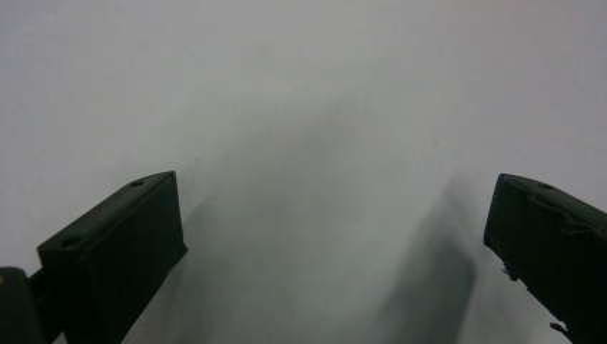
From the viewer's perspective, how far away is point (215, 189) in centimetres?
10.5

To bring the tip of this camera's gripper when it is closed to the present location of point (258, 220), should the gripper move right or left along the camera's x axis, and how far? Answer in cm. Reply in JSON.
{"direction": "left", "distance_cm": 2.4}

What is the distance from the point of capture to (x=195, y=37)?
5.21 inches

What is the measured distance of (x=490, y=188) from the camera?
0.113 meters

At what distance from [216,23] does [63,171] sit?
85 mm

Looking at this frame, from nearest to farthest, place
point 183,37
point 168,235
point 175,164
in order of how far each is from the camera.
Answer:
point 168,235, point 175,164, point 183,37

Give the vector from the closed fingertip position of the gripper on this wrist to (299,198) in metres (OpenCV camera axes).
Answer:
(-0.011, 0.002, -0.007)

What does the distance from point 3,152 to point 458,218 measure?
6.24 inches

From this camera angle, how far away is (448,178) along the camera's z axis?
11.3cm

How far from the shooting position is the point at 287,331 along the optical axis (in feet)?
0.296

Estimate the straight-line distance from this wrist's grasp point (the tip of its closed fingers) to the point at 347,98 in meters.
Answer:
0.040

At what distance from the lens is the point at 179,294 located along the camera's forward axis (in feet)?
0.302

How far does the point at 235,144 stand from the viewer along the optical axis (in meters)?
0.113

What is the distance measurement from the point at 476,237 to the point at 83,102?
15.0 cm

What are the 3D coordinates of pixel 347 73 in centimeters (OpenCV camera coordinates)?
(1.8, -4.1, 13.0)

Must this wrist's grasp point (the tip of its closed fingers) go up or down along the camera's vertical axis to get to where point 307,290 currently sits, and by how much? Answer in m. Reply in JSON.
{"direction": "down", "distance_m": 0.029}

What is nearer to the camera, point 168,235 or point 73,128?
point 168,235

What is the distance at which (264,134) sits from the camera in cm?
11.6

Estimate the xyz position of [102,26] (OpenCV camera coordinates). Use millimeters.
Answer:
(-86, -62, 131)

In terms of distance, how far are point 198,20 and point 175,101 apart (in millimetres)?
44

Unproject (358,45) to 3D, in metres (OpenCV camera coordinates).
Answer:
(0.024, -0.056, 0.137)

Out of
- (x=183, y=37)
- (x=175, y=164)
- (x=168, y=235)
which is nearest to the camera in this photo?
(x=168, y=235)

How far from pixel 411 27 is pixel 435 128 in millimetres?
55

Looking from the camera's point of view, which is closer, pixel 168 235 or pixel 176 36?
pixel 168 235

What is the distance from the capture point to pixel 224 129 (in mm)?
115

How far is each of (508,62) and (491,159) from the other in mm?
54
